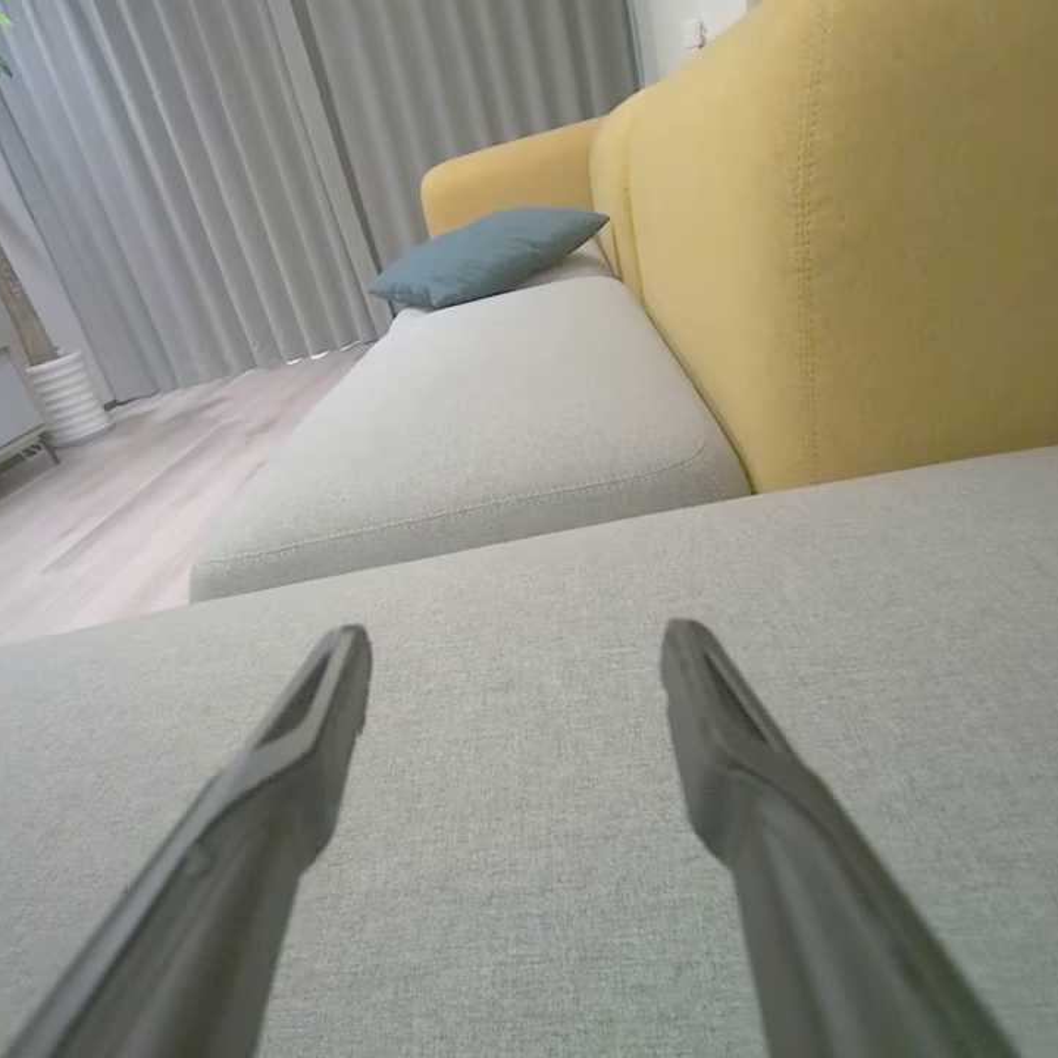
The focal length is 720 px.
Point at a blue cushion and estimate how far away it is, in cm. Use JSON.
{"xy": [481, 259], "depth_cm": 163.5}
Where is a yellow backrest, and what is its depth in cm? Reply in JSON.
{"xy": [919, 203], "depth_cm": 46.1}
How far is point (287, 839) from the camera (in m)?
0.08
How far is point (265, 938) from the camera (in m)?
0.07
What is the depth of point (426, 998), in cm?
21.7
